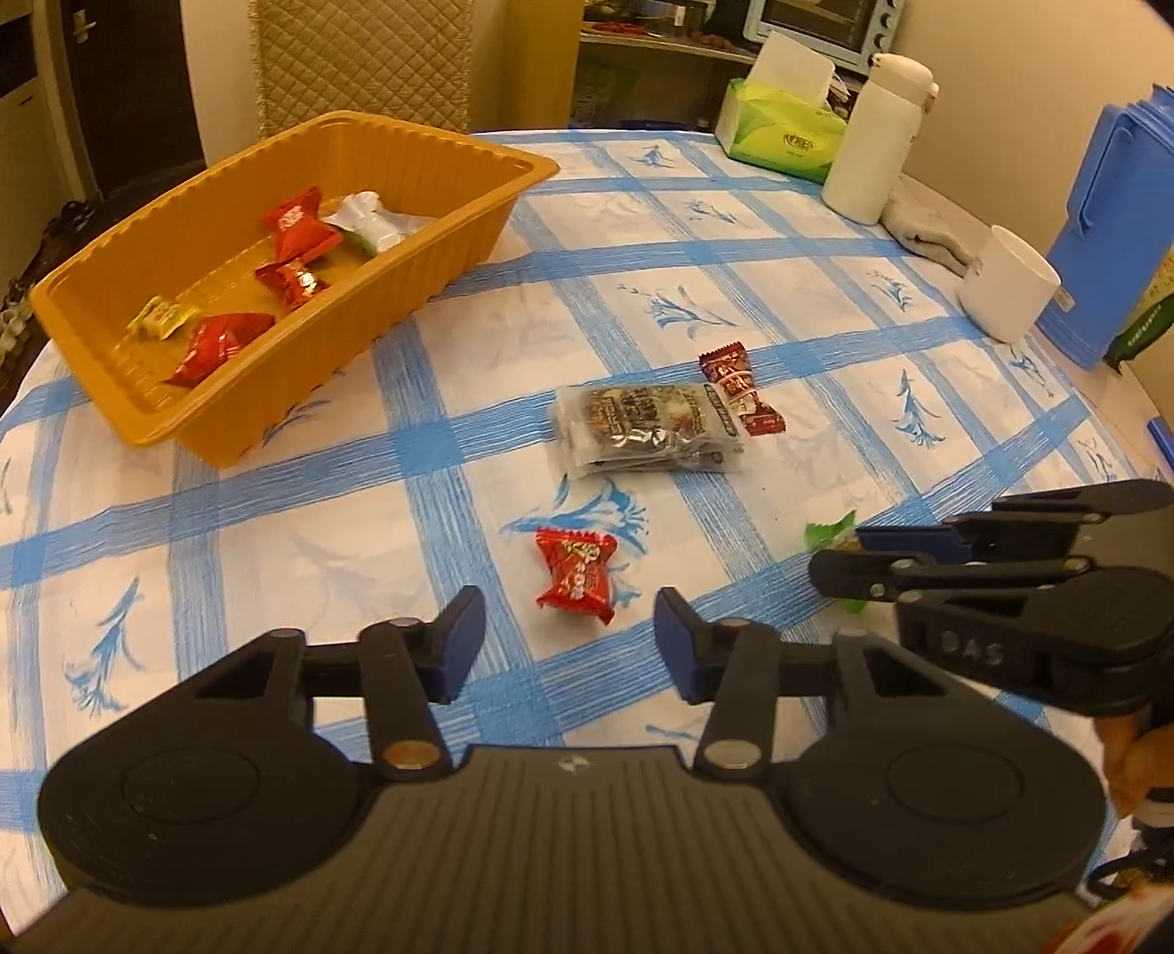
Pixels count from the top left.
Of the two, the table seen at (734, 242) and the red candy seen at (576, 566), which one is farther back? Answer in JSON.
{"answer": "table"}

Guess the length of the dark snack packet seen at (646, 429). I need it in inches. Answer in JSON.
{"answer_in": 3.3}

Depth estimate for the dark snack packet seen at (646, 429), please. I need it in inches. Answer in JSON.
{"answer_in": 9.1}

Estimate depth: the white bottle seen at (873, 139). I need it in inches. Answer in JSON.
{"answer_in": 15.7}

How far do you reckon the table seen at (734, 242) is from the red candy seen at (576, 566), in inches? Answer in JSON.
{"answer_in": 12.3}

